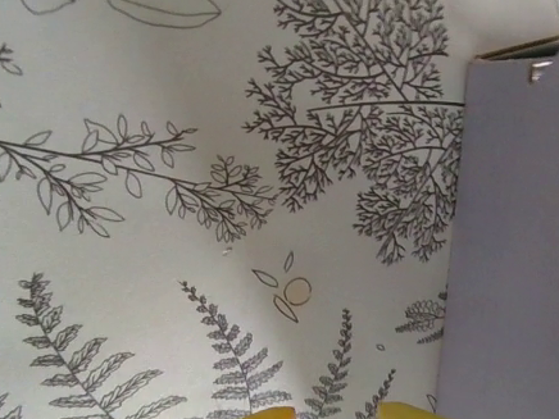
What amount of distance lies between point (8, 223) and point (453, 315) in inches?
4.41

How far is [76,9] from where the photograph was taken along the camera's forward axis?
91mm

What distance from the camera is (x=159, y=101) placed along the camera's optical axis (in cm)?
10.0

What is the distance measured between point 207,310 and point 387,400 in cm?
6.6

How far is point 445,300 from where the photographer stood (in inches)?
5.59

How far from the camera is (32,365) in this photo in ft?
0.334

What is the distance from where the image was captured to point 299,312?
0.123 m

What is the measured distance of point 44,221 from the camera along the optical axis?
0.317 ft

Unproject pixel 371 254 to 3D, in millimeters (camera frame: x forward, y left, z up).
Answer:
(128, -24, -12)

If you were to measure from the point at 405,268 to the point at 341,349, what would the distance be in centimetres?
2.8

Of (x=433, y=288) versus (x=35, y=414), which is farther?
(x=433, y=288)

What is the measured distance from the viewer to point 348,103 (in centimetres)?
11.5

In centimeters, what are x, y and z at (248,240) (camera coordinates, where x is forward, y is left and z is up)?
(11.3, 0.7, -0.7)

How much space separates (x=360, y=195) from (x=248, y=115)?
0.113 feet

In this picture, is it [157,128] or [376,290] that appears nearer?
[157,128]

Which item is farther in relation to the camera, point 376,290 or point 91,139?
point 376,290

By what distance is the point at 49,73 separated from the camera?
9.2 centimetres

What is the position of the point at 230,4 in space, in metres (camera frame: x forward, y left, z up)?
(0.100, 0.009, 0.039)

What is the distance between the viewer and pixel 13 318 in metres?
0.098

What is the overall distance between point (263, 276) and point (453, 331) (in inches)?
2.44

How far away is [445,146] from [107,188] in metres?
0.083
